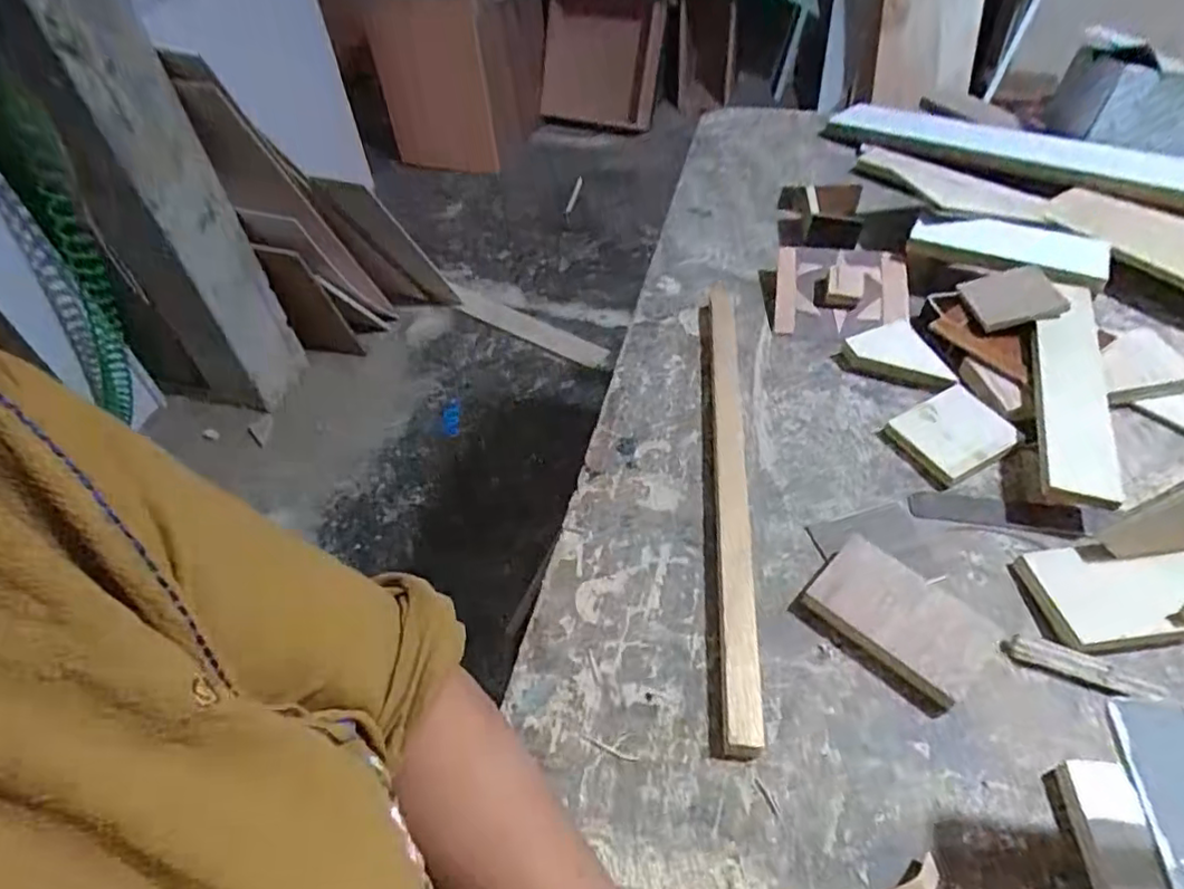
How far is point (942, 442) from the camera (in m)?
0.525
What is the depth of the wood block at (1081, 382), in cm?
52.9
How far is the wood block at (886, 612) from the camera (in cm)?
43.4
